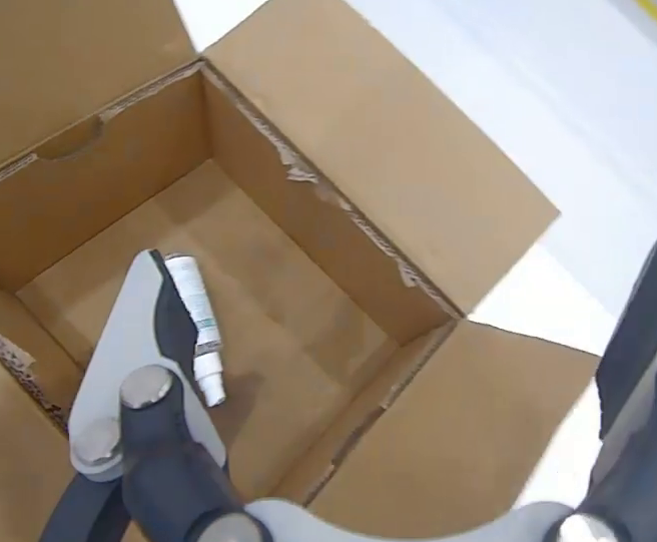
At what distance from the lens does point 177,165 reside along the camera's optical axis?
50.7cm

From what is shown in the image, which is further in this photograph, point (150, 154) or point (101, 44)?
point (150, 154)

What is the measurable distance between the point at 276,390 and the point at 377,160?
0.773ft

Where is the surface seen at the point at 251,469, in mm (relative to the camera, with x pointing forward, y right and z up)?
(469, -64, -172)

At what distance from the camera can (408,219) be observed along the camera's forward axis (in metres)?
0.376

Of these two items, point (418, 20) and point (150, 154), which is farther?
point (418, 20)

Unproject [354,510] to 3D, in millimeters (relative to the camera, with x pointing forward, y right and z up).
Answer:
(294, 15, -134)

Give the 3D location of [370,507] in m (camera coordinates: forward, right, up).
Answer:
(0.289, 0.024, -0.131)

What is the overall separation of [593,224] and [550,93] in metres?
0.472

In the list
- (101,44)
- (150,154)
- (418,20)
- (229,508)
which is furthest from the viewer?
(418,20)

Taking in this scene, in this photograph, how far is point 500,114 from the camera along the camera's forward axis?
1.377 metres

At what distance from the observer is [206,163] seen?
0.536 meters

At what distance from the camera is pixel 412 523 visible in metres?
0.258

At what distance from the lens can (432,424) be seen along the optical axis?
0.998ft

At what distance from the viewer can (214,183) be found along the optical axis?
0.531m

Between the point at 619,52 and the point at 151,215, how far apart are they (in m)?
1.791

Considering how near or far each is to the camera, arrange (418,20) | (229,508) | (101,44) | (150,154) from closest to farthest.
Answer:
(229,508) → (101,44) → (150,154) → (418,20)

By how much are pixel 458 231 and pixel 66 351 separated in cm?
34.5

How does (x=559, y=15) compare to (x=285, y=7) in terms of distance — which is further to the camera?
(x=559, y=15)

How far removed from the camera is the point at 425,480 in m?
0.275

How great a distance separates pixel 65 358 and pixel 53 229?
0.348 ft

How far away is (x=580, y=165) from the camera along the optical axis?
1.367m

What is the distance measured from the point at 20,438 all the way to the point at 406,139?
30.2cm
